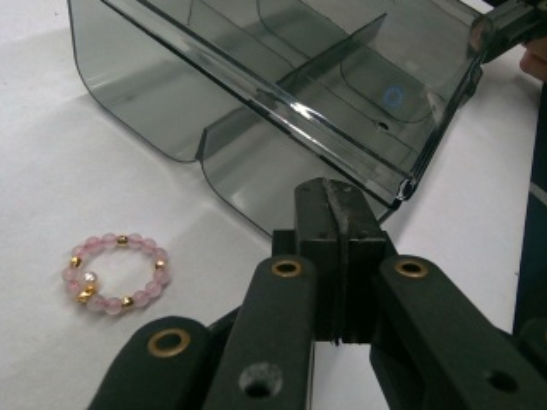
From this vantage point, how far off is the surface at <337, 327>? (in cm) Round it. Answer: Approx. 8 centimetres.
Which lies at the greater depth: the surface at <11, 351> or the surface at <45, 134>? Answer: The surface at <45, 134>.
Please tell me whether the surface at <474, 98> or the surface at <118, 149> is farther from the camera. Answer: The surface at <474, 98>.
Estimate the distance between the camera and the surface at <151, 151>. (in cm) Round it. Answer: Approx. 14 centimetres.
For this image, determine the depth of the surface at <0, 255>. (in cm) Round it. Answer: Approx. 10 centimetres.
In the actual world, the surface at <337, 327> is how far from the surface at <45, 134>? (in cm) Round it. Answer: Approx. 12 centimetres.
